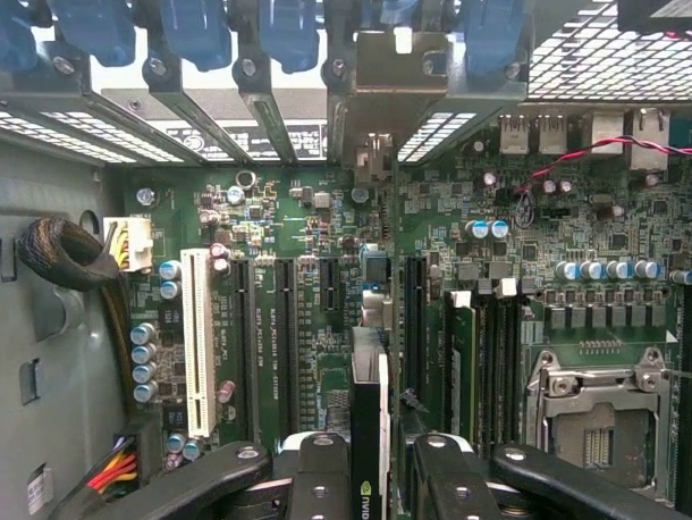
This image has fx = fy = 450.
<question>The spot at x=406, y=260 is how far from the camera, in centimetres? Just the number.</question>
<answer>21.4</answer>
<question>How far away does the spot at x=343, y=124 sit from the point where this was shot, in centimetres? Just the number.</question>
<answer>13.0</answer>
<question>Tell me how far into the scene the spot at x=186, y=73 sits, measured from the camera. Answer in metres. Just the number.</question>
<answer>0.103</answer>
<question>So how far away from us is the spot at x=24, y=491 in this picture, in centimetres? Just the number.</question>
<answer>14.9</answer>
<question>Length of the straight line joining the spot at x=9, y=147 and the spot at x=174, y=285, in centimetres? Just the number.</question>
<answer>8.3</answer>
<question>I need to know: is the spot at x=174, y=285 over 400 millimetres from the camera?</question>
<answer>No</answer>
